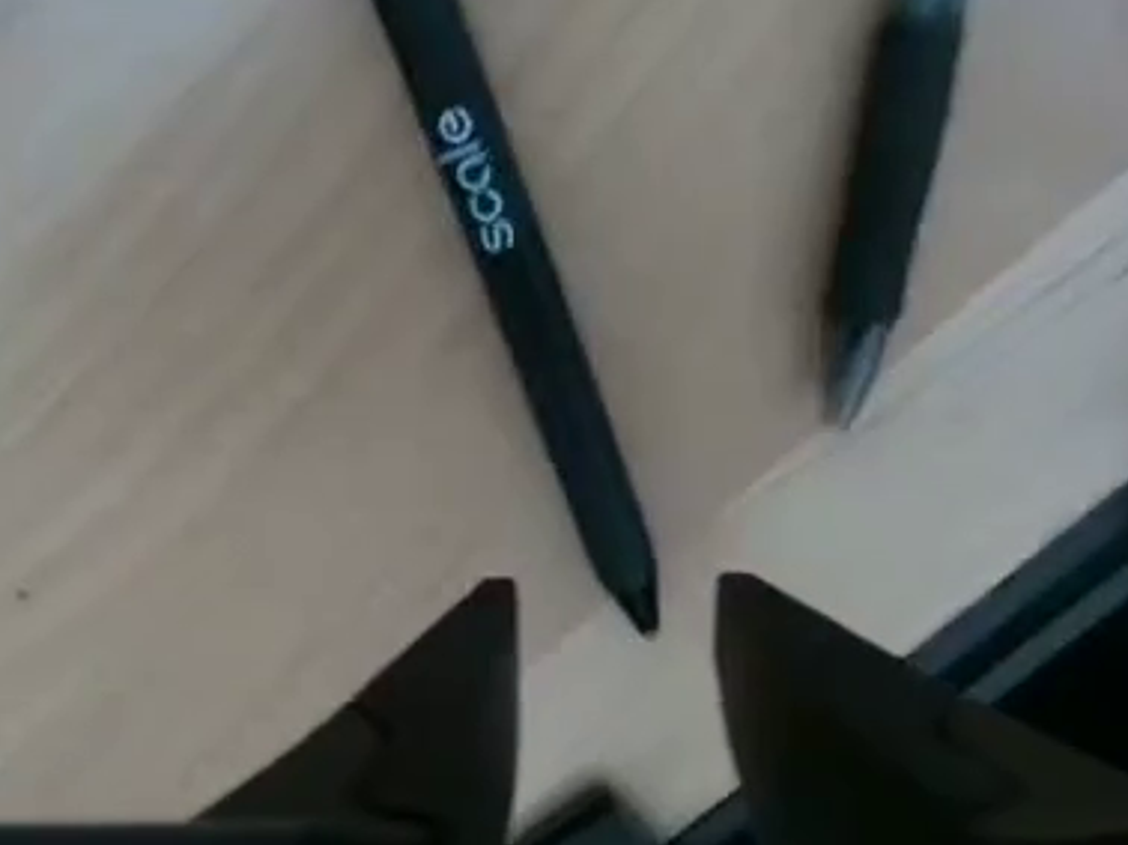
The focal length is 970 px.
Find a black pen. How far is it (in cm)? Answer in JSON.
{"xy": [920, 37], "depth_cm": 12.3}
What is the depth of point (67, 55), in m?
0.12
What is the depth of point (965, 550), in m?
0.15
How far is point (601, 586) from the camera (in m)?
0.15
